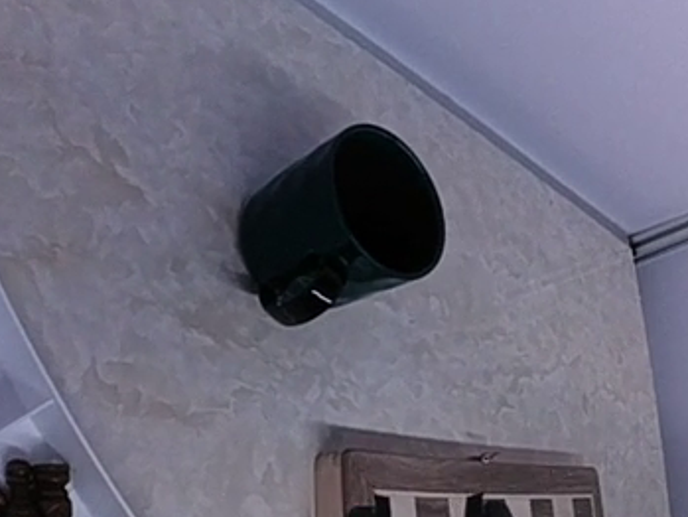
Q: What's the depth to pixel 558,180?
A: The camera sees pixel 558,180 at a depth of 77.8cm.
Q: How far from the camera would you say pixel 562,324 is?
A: Relative to the camera, pixel 562,324 sits at a depth of 63.8cm.
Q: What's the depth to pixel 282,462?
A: Pixel 282,462 sits 36.9cm from the camera.
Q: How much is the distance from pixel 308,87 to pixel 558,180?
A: distance from pixel 308,87 to pixel 558,180 is roughly 40.0cm
